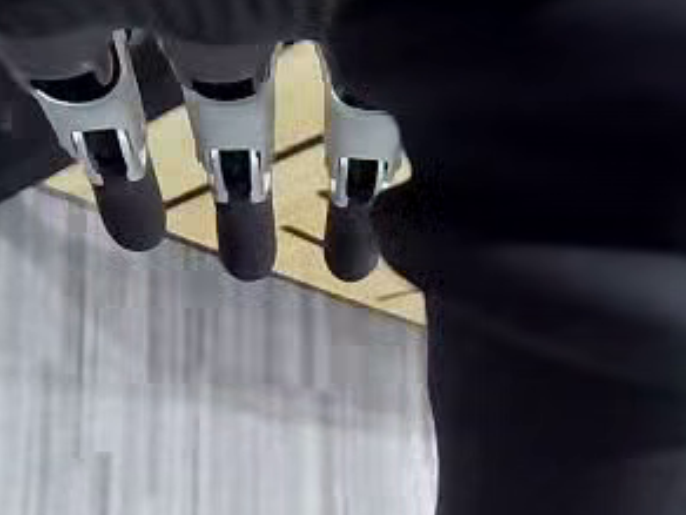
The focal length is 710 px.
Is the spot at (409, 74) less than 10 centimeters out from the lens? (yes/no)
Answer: yes
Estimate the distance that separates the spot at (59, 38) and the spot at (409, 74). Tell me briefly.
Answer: My estimate is 5.2 centimeters.
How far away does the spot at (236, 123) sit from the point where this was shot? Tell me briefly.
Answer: Approximately 14.7 centimeters.
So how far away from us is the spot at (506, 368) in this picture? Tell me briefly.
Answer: The camera is 7.4 centimeters from the spot at (506, 368).
